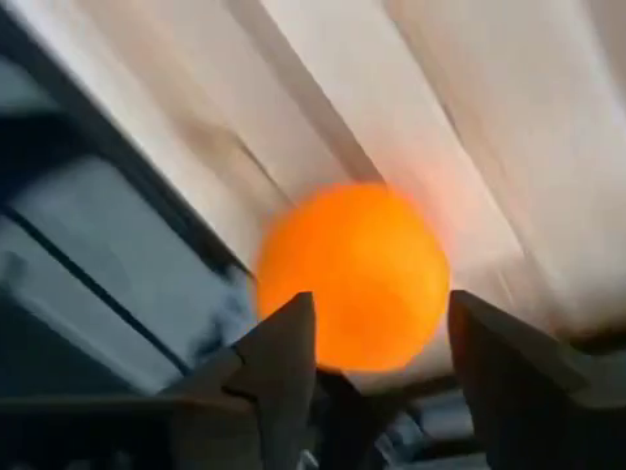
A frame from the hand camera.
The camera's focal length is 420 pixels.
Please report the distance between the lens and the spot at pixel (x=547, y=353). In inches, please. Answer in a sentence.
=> The spot at pixel (x=547, y=353) appears at a camera distance of 2.6 inches.
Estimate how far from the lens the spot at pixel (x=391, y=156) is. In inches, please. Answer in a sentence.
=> From the lens, the spot at pixel (x=391, y=156) is about 6.6 inches away.
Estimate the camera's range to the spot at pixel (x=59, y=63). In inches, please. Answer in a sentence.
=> Measured from the camera, the spot at pixel (x=59, y=63) is 7.6 inches away.
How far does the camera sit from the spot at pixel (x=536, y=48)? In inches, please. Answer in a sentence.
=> The distance between the lens and the spot at pixel (x=536, y=48) is 5.2 inches.
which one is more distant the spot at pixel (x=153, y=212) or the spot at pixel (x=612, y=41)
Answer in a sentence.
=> As for the spot at pixel (x=153, y=212) and the spot at pixel (x=612, y=41), the farther away is the spot at pixel (x=153, y=212).
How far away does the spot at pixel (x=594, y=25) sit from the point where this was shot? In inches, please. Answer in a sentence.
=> The camera sees the spot at pixel (x=594, y=25) at a depth of 4.8 inches.
